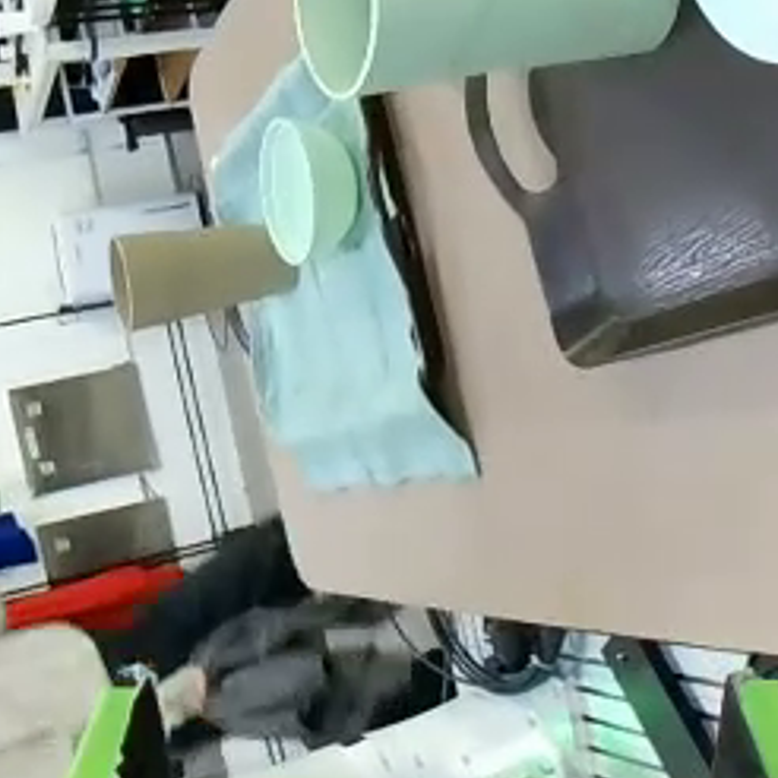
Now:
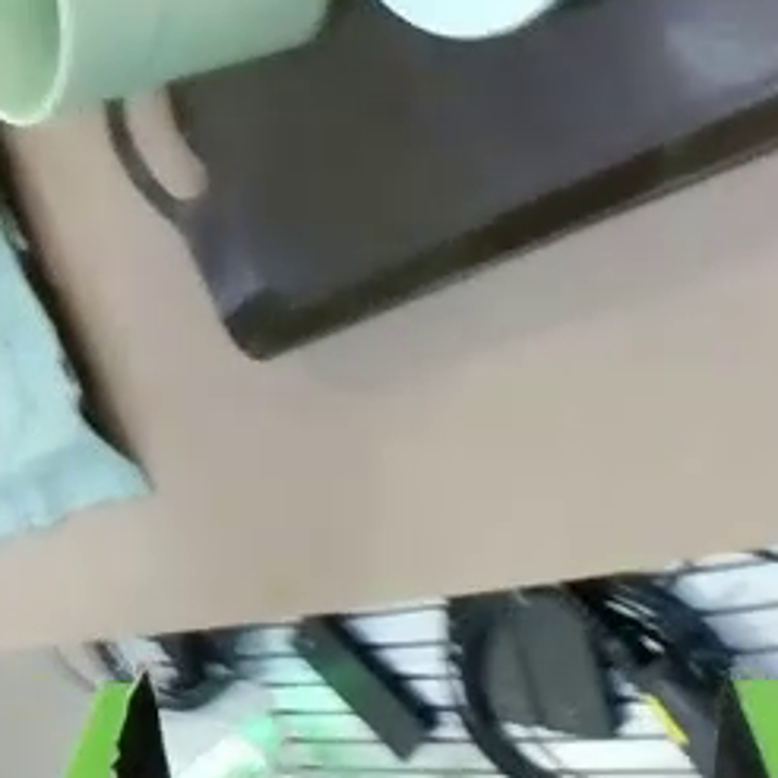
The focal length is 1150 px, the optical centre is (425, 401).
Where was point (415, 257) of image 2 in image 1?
[734, 291]
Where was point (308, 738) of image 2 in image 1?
[605, 750]
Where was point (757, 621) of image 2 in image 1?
out of view
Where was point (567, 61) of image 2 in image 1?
out of view
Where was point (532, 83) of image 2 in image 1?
out of view
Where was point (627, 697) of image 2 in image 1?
out of view
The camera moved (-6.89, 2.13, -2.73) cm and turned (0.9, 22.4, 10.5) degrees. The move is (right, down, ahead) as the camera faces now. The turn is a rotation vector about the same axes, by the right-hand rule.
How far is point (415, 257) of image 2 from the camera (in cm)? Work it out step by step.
Same point in image 1: (734, 291)
Lens distortion: too large to triangulate
Depth ≈ 54.7 cm
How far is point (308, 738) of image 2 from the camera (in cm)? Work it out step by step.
Same point in image 1: (605, 750)
Lens distortion: too large to triangulate
Depth ≈ 102.0 cm
